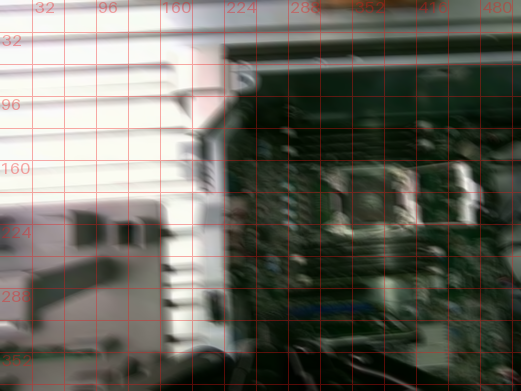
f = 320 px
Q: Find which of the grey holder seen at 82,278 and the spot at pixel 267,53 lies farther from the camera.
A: The grey holder seen at 82,278
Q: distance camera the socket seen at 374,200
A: 354 millimetres
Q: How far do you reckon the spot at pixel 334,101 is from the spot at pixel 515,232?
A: 271 millimetres
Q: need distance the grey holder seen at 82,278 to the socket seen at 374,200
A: 309 millimetres
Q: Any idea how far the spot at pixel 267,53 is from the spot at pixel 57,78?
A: 303 millimetres
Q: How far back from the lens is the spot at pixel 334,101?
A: 301 millimetres
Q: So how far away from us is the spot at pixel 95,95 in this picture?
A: 380 millimetres
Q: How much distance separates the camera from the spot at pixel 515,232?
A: 371 millimetres
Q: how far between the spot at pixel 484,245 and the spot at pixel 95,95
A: 479 millimetres
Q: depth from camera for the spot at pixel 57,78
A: 380 millimetres
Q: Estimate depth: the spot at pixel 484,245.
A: 357 millimetres
